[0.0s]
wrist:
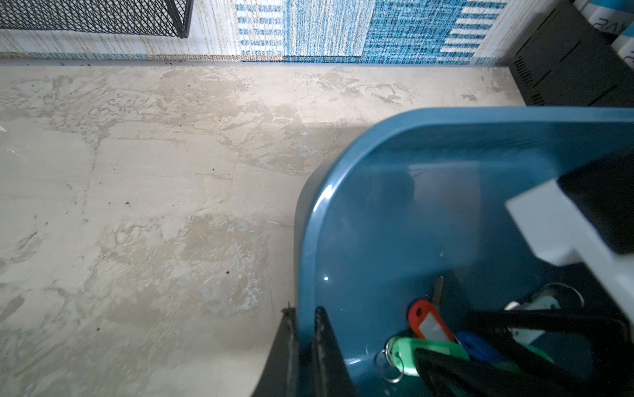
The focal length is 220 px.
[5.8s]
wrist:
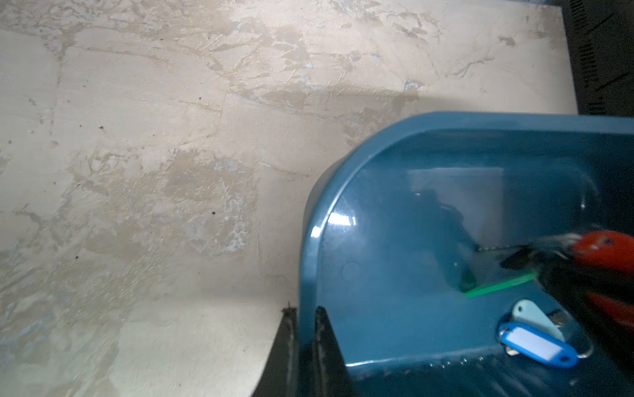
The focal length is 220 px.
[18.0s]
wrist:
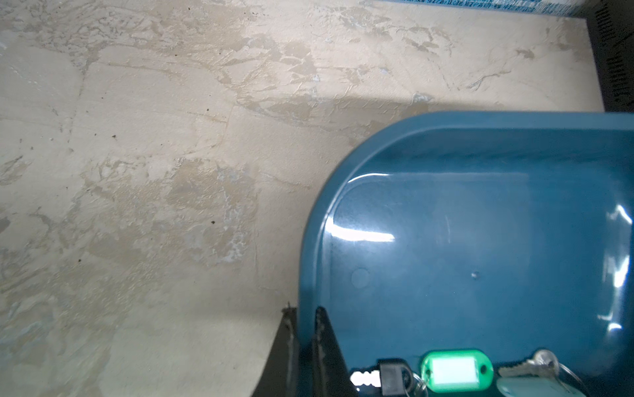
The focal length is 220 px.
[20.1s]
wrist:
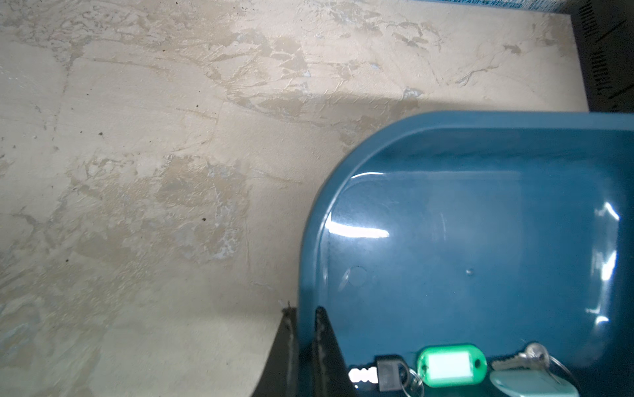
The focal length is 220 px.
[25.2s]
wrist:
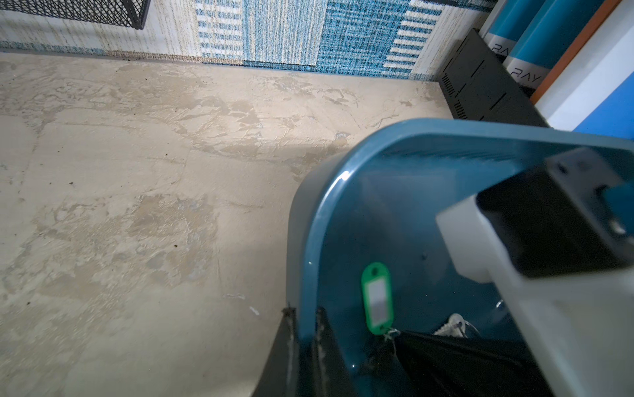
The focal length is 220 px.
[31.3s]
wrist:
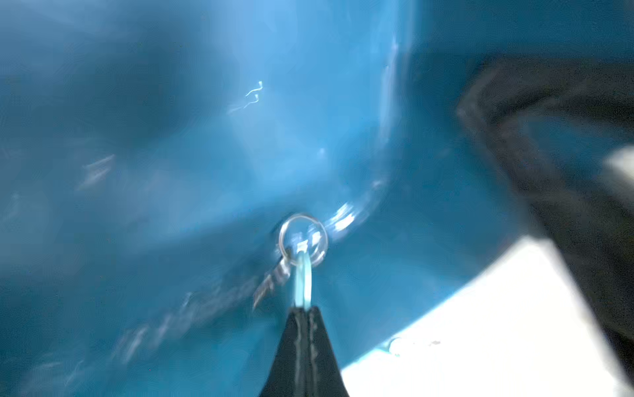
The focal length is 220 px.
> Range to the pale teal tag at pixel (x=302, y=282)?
About 0.104 m.
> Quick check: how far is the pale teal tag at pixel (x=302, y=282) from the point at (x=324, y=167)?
About 0.053 m.
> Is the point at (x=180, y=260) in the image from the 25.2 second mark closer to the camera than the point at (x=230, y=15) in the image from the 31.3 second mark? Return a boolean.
False
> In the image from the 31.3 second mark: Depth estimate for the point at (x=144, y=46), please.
About 0.081 m.
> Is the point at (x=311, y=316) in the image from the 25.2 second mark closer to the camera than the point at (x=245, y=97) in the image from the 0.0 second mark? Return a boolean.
True
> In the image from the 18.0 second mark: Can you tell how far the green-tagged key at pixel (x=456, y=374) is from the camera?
About 0.134 m.
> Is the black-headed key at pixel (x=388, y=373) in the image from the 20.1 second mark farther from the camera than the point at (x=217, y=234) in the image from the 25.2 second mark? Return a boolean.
False
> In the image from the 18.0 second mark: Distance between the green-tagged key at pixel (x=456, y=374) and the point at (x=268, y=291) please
About 0.125 m.
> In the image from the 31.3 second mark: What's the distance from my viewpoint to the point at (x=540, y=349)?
About 0.178 m.
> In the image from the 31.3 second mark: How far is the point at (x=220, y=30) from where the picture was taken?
About 0.083 m.
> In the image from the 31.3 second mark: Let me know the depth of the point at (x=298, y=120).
About 0.101 m.
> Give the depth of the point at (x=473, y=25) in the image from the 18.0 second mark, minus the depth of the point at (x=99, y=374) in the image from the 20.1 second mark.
0.136 m.
